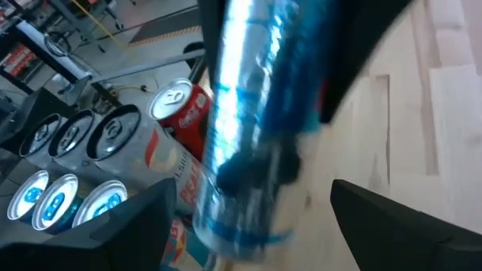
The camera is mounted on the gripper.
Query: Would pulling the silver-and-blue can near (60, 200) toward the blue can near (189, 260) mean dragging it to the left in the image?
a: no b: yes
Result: a
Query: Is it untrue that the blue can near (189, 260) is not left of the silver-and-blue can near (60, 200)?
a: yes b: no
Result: b
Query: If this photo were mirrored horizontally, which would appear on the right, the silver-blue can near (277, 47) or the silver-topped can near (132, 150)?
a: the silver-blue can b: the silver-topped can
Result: b
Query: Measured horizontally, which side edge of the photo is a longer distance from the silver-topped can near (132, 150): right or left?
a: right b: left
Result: a
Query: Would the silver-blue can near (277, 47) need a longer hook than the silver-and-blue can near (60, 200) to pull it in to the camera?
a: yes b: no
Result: b
